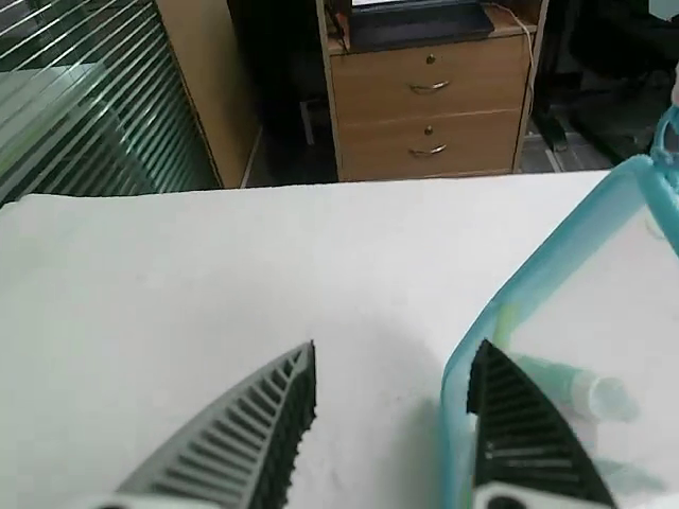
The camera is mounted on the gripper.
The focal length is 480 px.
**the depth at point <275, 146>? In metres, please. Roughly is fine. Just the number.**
1.94

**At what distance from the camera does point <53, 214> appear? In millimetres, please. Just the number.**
588

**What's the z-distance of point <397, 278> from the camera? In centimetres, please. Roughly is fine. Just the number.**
45

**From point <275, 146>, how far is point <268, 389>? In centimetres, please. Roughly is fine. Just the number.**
190

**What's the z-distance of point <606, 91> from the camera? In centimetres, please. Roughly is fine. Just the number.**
225

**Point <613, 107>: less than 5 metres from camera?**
Yes

